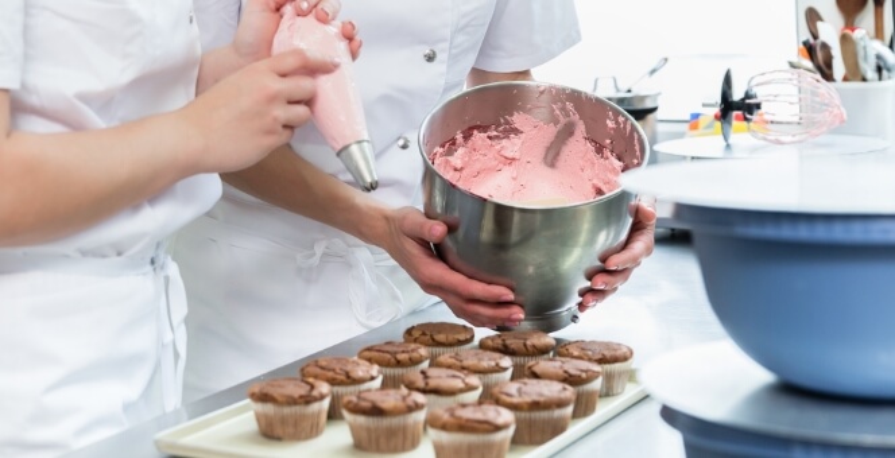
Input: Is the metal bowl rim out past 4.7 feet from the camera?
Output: yep
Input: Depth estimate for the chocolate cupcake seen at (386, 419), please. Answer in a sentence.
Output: The chocolate cupcake seen at (386, 419) sits about 5.1 feet away.
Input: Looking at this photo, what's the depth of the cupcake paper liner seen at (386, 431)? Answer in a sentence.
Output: I'd estimate 5.1 feet.
